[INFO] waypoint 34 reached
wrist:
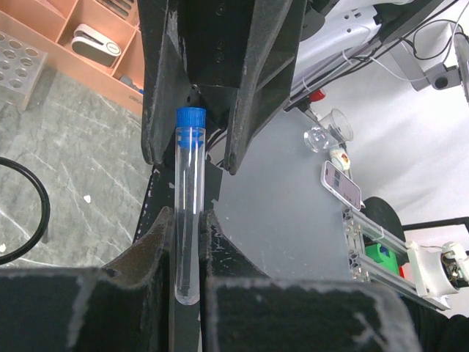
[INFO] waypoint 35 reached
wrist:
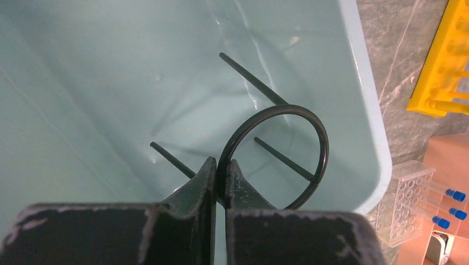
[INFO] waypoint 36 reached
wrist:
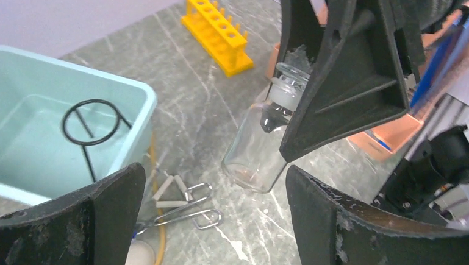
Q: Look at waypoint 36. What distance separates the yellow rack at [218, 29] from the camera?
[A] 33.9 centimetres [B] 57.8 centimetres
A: B
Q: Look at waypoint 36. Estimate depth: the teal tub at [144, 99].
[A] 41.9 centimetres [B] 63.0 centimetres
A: A
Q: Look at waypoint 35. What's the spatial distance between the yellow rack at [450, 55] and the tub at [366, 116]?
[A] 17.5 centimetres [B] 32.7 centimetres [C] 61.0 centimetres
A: B
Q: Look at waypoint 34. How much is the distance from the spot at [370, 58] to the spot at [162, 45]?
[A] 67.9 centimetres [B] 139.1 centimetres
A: A
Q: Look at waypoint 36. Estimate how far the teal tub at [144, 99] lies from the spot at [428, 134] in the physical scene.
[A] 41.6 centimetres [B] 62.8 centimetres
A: B
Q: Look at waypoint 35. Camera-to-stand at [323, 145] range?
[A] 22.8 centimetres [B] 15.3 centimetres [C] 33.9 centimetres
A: B
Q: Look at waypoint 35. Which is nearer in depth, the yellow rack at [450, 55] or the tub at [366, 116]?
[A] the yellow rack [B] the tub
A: B
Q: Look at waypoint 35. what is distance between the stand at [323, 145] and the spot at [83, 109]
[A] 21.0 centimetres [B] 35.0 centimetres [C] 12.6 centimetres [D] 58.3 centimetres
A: A
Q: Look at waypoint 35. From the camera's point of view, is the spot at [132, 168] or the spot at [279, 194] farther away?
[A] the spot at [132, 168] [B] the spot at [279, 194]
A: A
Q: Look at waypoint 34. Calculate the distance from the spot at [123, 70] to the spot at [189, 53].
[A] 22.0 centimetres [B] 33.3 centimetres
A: B
